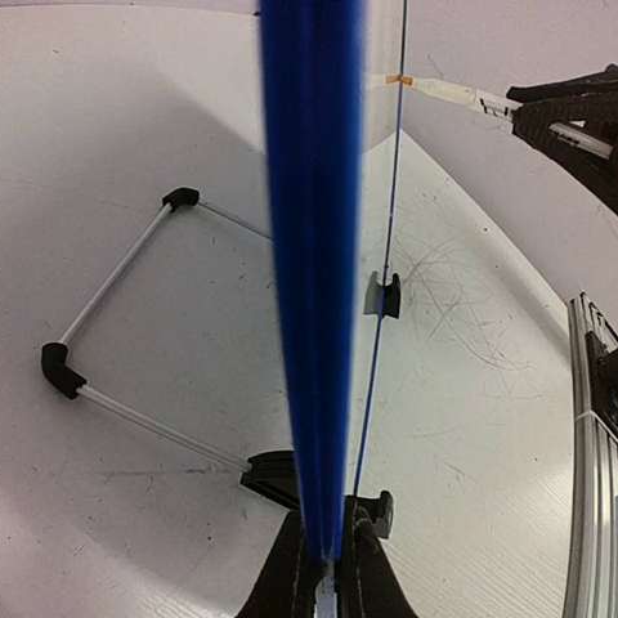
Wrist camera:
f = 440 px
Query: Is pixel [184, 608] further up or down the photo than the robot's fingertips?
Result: In the photo, pixel [184, 608] appears further down.
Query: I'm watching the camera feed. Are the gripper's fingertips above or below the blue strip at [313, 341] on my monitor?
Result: The gripper's fingertips appear below the blue strip at [313, 341] in the image.
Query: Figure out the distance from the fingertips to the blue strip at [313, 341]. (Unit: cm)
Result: 7.0cm away.
